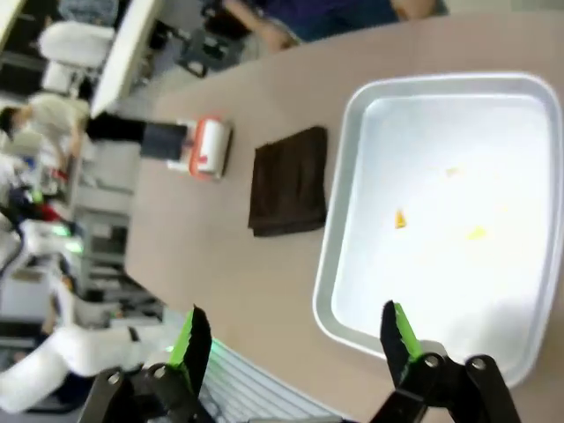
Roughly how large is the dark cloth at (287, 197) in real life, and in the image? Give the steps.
Actual span ≈ 16.1 cm
Endpoints: (287, 138), (287, 233)
Span in the image = 233 - 138 = 95 px
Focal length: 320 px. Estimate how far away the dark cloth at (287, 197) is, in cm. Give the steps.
Distance from the camera = focal length * actual span / span in the image = 320 * 16.1 / 95 = 54.2 cm
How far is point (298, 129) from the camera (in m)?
0.53
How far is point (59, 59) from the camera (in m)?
2.69
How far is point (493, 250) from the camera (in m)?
0.31
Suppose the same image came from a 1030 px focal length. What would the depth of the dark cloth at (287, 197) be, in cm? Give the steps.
Distance from the camera = focal length * actual span / span in the image = 1030 * 16.1 / 95 = 174.6 cm
